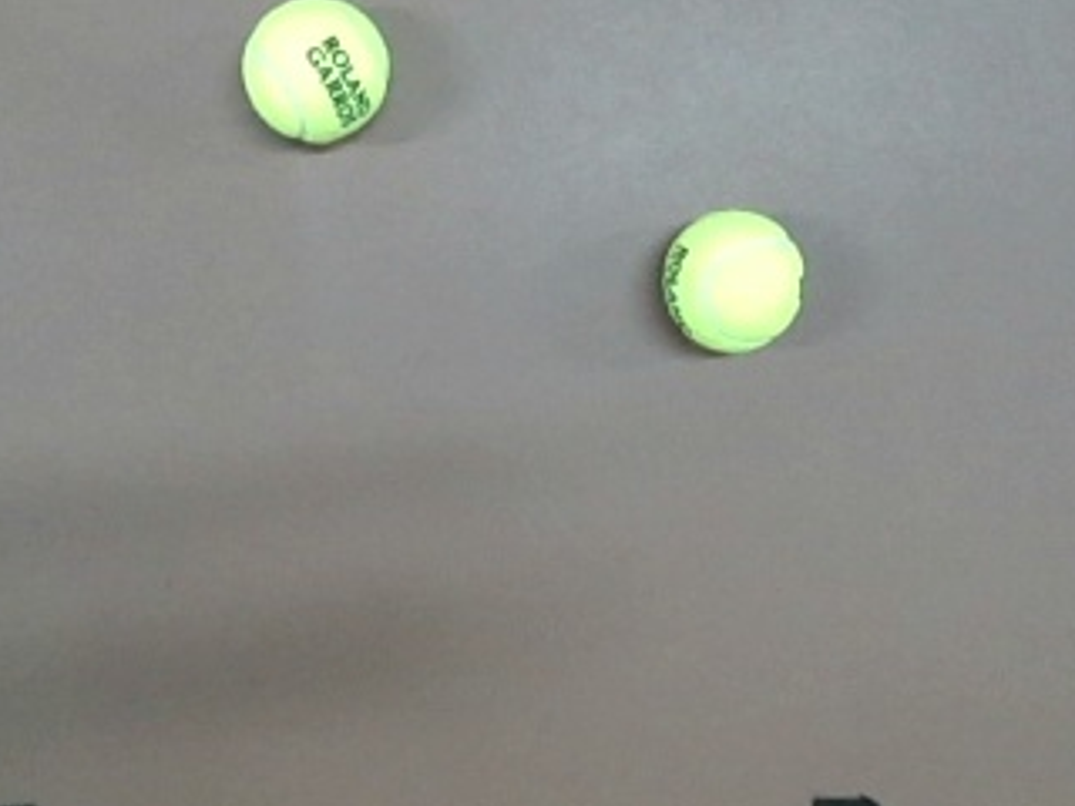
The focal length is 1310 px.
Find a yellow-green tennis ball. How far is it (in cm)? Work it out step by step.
Pixel: (317, 52)
Endpoints: (264, 17), (369, 122)
Span in pixels = √((369 - 264)² + (122 - 17)²) = 148 px
Actual span ≈ 6.7 cm
Depth = focal length · actual span / span in pixels = 1310 · 6.7 / 148 = 59.3 cm
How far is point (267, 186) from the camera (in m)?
0.660
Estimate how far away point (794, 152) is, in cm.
65.4
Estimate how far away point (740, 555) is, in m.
0.675
